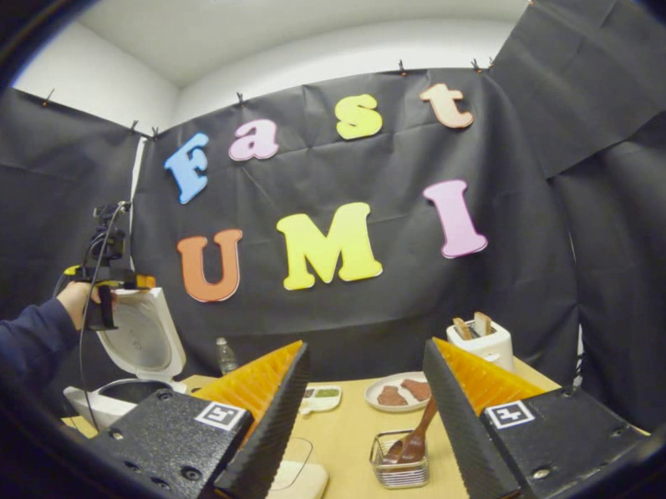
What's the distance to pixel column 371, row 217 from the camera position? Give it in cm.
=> 94.2 cm
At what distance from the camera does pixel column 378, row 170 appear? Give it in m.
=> 0.976 m
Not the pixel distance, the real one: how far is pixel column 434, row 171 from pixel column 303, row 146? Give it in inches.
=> 21.5 in
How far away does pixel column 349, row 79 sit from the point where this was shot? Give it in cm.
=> 108.4 cm
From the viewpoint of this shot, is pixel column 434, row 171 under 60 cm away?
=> no
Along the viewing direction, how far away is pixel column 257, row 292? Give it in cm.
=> 96.1 cm
